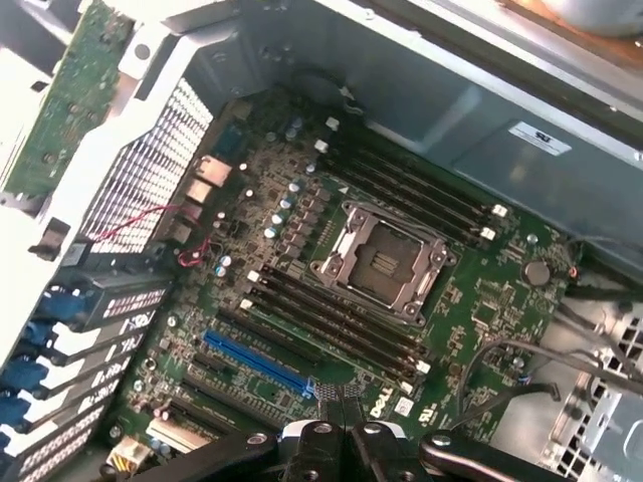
Question: Work out how far the CPU socket at (383, 263) is from the camera's viewpoint. No need to be exact. Tell me briefly.
Answer: It's 32 centimeters away.

Question: Work out how far the green board at (67, 100) is from the camera's viewpoint. No need to be exact. Tell me briefly.
Answer: It's 28 centimeters away.

Question: Work out how far the point at (380, 169) is from the camera's viewpoint. No need to be exact. Tell me briefly.
Answer: It's 32 centimeters away.

Question: Work out how far the point at (543, 328) is from the camera's viewpoint. No need to be exact. Tell me briefly.
Answer: It's 32 centimeters away.

